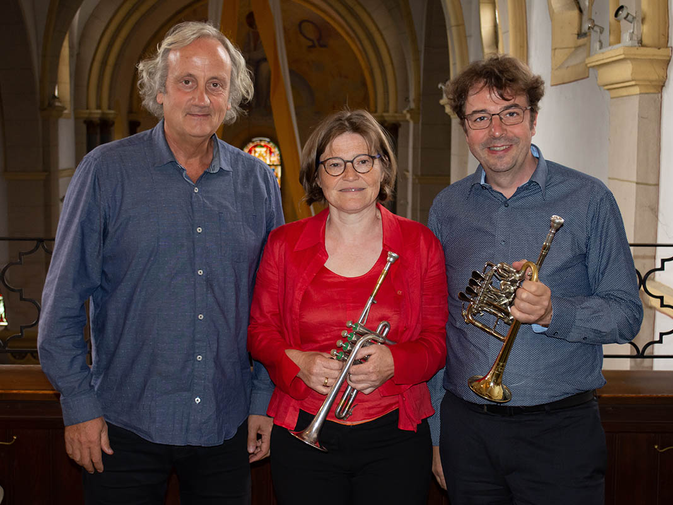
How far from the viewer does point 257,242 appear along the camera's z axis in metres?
2.43

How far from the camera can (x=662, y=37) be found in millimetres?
4715

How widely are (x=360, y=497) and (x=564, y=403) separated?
25.8 inches

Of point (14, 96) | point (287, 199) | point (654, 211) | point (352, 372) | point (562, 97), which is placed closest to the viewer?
point (352, 372)

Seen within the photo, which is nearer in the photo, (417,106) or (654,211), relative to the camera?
(654,211)

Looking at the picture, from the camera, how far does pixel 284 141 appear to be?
21.4 ft

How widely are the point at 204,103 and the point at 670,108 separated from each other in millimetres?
3565

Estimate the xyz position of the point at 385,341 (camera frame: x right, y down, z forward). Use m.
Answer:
(0.14, 0.25, 2.12)

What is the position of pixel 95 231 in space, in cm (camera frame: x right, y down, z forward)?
(-72, -6, 225)

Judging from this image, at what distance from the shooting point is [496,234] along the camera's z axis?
2.27 meters

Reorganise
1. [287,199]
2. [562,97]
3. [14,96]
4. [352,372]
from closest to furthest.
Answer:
1. [352,372]
2. [562,97]
3. [14,96]
4. [287,199]

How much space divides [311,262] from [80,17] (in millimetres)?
16817

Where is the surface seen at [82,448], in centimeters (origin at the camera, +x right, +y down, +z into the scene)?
(-75, 58, 222)

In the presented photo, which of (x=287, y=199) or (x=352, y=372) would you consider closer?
(x=352, y=372)

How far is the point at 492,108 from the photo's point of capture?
2.22 metres

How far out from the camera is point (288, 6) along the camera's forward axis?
22501mm

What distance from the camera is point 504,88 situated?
2.20m

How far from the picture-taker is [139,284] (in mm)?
2259

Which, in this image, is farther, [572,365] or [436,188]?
[436,188]

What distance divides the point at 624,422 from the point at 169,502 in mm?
2161

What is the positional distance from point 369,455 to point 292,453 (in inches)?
8.8

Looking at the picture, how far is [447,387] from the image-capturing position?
2371 mm

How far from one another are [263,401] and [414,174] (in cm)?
1327
